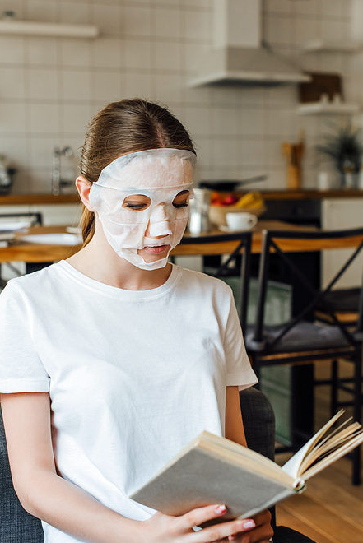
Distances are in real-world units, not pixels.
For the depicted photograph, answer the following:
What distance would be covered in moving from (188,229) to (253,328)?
22.6 inches

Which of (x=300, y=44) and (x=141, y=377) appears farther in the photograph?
(x=300, y=44)

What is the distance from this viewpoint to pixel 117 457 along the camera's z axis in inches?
35.4

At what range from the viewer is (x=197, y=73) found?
4.75 meters

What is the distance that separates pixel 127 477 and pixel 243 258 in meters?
1.23

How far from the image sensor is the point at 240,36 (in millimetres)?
4593

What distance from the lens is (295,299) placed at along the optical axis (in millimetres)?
2501

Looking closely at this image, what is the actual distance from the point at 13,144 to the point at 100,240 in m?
3.55

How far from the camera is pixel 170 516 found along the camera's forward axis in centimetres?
82

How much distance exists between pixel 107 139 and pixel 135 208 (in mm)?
120

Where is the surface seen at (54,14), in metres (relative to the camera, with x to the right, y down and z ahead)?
(-0.89, -1.80, 4.35)

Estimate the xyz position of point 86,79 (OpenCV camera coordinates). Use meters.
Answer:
(-0.69, -1.38, 4.46)

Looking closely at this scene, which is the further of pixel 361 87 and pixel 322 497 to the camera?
pixel 361 87

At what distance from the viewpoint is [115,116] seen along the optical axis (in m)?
1.00

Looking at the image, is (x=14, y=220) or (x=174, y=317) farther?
(x=14, y=220)

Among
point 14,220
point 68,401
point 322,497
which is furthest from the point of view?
point 14,220

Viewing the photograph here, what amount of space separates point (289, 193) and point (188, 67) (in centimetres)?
130

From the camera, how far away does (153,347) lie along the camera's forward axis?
968 mm

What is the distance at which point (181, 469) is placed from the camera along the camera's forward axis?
724mm

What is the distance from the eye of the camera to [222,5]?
456 centimetres

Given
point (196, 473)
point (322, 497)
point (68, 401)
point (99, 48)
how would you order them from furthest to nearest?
point (99, 48)
point (322, 497)
point (68, 401)
point (196, 473)

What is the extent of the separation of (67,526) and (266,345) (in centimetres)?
133

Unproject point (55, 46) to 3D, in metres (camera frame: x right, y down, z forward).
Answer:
(-0.88, -1.58, 4.36)
